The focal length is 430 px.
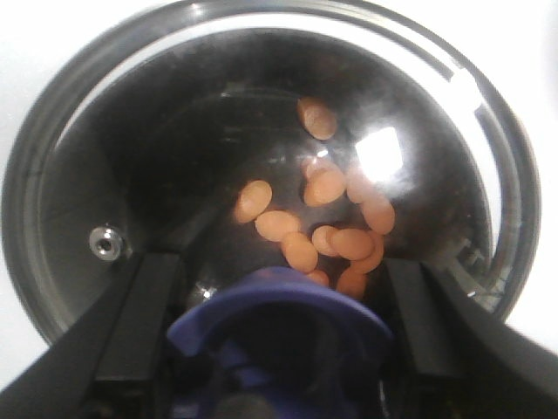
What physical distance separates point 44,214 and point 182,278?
0.12 metres

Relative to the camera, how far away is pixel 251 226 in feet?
0.78

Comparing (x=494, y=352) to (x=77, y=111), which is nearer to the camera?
(x=494, y=352)

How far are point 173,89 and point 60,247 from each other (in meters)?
0.09

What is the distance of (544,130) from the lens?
0.25 m

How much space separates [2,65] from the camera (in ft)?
0.73

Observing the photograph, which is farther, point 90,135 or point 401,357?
point 90,135

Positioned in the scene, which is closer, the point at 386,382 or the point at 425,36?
the point at 386,382

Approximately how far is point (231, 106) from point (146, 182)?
60mm

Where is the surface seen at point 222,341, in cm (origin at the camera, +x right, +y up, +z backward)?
(-1.3, -3.6, -10.2)

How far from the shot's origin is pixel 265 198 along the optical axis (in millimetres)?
239

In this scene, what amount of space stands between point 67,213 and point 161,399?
141 millimetres

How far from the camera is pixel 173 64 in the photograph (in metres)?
0.21

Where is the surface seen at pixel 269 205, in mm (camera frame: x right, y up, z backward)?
(-6, -9, -241)

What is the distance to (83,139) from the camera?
197 mm

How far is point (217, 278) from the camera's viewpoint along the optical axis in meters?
0.23

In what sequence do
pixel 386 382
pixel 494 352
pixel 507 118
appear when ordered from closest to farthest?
pixel 494 352, pixel 386 382, pixel 507 118

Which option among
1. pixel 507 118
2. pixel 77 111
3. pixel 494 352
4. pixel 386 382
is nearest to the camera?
pixel 494 352

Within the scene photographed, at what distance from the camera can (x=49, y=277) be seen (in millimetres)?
192

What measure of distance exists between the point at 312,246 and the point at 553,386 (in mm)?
182

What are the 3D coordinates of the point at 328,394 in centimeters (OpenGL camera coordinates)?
(1.1, -4.8, -10.1)

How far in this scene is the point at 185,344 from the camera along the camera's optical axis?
0.10 metres
